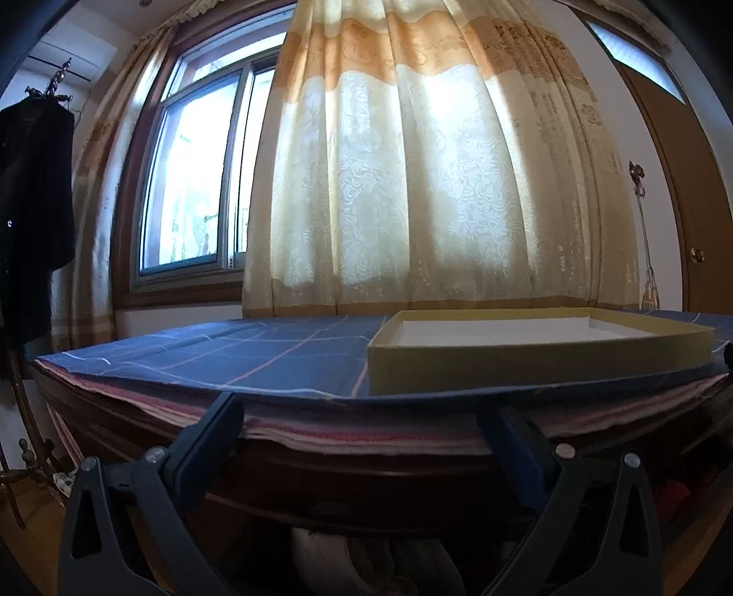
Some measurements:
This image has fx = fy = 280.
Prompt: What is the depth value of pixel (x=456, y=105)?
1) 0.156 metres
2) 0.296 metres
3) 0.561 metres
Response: 3

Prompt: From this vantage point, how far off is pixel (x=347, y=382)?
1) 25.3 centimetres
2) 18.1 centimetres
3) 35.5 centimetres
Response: 2

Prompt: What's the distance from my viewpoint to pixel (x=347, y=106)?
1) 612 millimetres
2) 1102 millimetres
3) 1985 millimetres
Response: 1

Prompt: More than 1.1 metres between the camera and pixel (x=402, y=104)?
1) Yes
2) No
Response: 2

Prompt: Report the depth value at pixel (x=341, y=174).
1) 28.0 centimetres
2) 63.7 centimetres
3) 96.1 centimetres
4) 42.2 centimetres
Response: 2

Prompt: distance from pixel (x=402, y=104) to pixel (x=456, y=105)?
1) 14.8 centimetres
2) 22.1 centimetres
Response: 1

